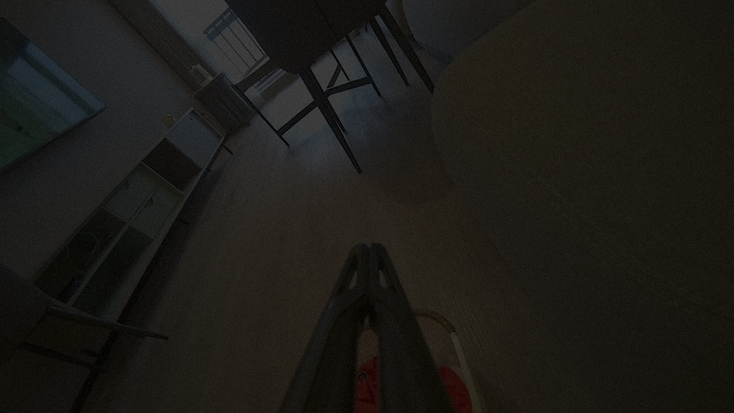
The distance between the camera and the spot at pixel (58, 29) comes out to two hundred twenty-nine centimetres.
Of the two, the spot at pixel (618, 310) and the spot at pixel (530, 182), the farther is the spot at pixel (530, 182).
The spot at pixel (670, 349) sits seventeen centimetres from the camera.
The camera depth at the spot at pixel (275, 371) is seventy-three centimetres.
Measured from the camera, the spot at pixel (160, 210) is one hundred seventy-eight centimetres away.
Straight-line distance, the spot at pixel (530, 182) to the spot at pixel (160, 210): two hundred ten centimetres.
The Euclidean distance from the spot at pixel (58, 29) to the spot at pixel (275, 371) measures three hundred fifty centimetres.
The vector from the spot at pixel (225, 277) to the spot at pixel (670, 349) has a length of one hundred thirty-six centimetres.
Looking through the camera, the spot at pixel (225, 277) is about one hundred twenty-four centimetres away.
